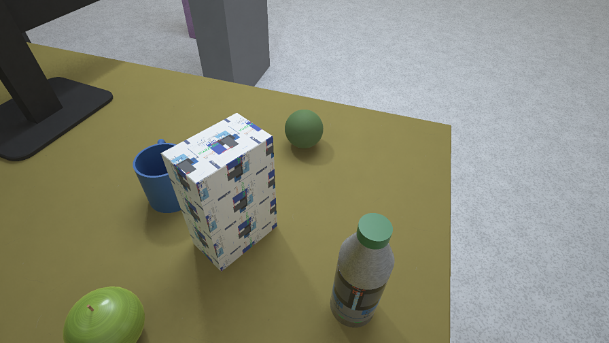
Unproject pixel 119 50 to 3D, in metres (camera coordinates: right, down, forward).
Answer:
(-1.158, -0.755, 2.154)

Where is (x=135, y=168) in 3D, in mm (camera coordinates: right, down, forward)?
(-225, -4, 460)

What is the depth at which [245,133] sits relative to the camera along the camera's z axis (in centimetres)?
37.5

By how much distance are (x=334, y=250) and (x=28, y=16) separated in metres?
0.637

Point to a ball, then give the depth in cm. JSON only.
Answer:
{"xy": [304, 128], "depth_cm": 56.3}

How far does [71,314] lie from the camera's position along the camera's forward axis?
0.336 metres

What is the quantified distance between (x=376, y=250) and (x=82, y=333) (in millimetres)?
285

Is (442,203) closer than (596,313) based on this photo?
Yes

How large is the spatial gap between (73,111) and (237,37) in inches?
41.79

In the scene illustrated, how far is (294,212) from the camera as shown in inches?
20.06

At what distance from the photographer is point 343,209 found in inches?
20.31

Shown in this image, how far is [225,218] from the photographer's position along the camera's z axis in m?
0.385

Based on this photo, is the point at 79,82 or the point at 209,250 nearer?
the point at 209,250

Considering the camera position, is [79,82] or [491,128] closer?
[79,82]

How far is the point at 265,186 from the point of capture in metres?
0.414

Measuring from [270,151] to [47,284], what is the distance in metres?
0.321

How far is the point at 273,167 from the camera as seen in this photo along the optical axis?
40.6 centimetres

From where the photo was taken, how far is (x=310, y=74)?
6.618 ft

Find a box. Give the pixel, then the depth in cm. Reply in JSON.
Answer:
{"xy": [225, 187], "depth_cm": 35.7}

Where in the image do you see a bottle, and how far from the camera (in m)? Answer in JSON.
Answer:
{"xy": [362, 271], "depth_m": 0.314}
